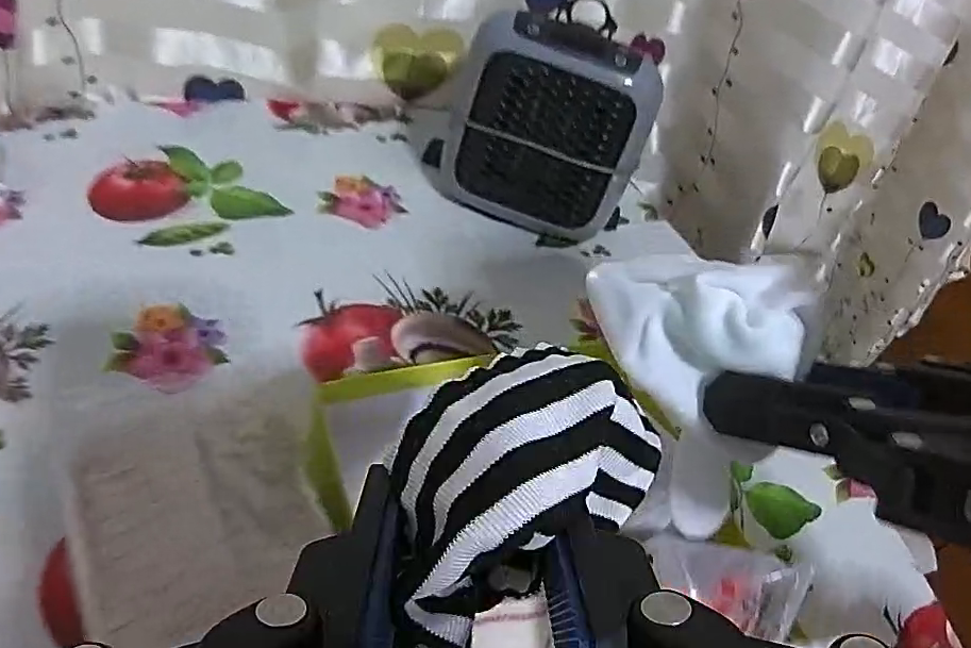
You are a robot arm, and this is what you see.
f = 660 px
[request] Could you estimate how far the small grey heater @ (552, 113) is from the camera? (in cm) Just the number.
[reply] 36.6
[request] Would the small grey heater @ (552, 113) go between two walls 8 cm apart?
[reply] No.
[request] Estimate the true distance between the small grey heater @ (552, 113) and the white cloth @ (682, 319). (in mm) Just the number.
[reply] 227
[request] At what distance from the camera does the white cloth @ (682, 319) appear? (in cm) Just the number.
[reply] 17.2
